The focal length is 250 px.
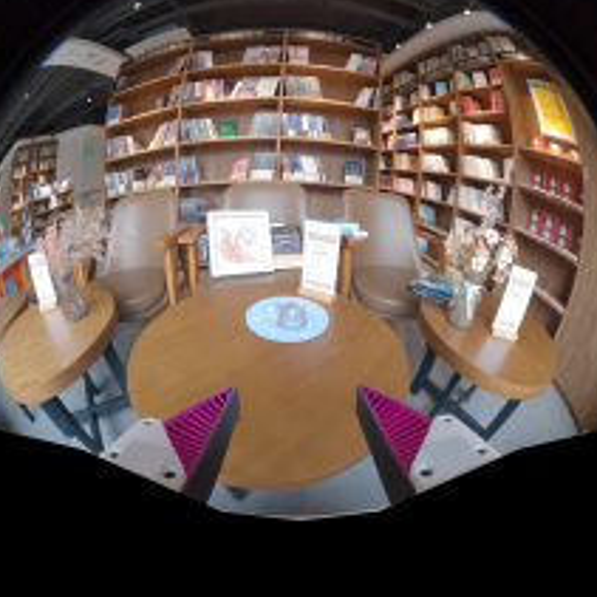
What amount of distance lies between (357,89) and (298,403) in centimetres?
268.0

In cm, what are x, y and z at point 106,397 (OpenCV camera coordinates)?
(-90.1, 46.6, 81.0)

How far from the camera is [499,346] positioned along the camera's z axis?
0.509 m

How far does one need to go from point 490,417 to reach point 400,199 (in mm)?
1304

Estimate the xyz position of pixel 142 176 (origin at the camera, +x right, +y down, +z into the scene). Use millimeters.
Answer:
(-1446, -1123, 1743)

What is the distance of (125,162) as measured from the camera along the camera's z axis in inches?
66.82

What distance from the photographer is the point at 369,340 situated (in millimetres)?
535

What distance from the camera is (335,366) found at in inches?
18.18

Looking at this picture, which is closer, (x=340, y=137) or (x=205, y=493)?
(x=205, y=493)

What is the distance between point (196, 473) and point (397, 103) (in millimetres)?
4351

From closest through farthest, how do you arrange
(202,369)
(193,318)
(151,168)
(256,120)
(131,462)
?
1. (131,462)
2. (202,369)
3. (193,318)
4. (256,120)
5. (151,168)

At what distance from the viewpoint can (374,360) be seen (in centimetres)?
47.8

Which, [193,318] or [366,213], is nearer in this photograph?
[193,318]

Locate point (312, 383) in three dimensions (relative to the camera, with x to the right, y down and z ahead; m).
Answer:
(0.025, 0.149, 0.419)

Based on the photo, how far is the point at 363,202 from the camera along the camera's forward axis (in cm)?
125.8

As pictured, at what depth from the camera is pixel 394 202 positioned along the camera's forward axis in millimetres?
1285

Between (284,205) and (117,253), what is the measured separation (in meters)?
0.964

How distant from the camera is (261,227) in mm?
1092

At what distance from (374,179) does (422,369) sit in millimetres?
1727

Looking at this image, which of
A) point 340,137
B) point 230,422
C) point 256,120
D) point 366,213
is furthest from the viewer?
point 340,137

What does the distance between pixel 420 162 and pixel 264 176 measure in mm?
2187

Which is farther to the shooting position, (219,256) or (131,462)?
(219,256)

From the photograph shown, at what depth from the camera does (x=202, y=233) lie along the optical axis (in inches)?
39.08
